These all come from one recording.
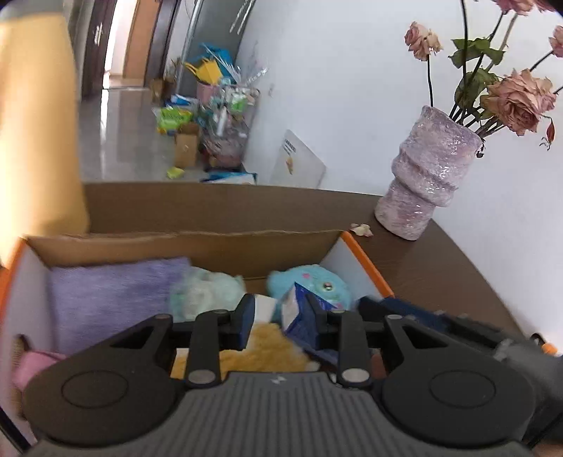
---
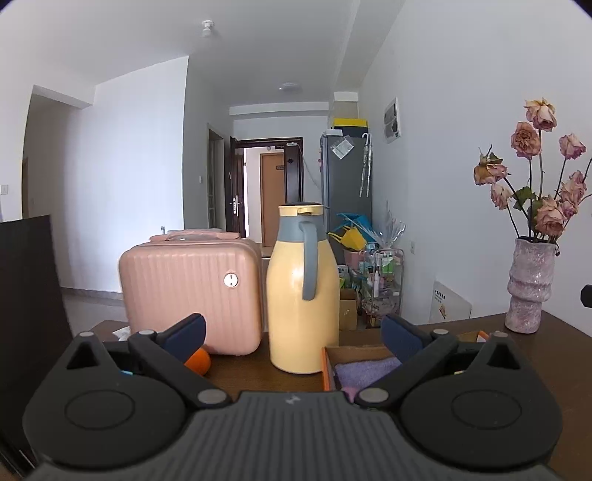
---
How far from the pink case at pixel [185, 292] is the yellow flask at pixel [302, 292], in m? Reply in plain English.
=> They're about 0.23m apart.
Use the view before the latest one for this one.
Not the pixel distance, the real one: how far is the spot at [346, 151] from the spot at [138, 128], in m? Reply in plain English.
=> About 2.30m, straight-line.
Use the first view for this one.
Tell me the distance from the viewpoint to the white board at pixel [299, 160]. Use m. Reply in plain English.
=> I'd estimate 1.22m.
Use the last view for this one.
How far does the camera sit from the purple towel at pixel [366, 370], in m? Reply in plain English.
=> I'd estimate 0.42m.
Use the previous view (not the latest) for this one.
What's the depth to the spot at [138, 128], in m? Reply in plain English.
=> Estimated at 2.28m.
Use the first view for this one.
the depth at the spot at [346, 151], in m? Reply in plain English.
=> Approximately 0.96m.
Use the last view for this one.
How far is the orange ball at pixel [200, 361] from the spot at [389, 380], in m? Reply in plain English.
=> My estimate is 0.49m.
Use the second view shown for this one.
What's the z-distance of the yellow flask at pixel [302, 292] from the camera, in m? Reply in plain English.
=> The yellow flask at pixel [302, 292] sits about 0.46m away.
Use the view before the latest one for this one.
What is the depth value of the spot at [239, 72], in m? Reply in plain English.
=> Somewhere near 2.07m.
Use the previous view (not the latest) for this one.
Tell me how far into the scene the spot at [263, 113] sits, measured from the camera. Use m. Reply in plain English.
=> It's about 1.62m away.
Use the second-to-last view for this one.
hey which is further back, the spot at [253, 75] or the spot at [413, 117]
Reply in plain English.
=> Farther: the spot at [253, 75]
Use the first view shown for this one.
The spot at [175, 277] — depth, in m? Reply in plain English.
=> About 0.21m from the camera.
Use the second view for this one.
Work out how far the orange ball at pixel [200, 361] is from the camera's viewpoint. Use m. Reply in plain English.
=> Somewhere near 0.47m.
